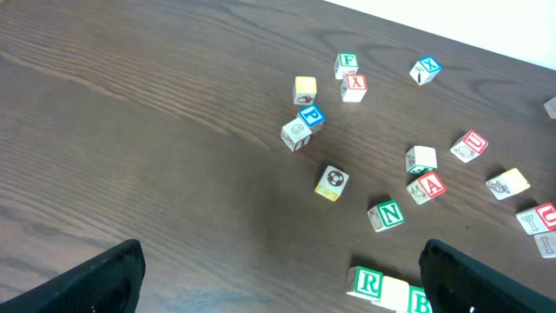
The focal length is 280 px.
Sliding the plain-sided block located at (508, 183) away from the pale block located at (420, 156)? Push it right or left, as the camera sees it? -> Right
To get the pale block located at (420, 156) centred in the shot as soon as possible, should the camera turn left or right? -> Right
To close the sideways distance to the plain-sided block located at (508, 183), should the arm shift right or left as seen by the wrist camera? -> Right
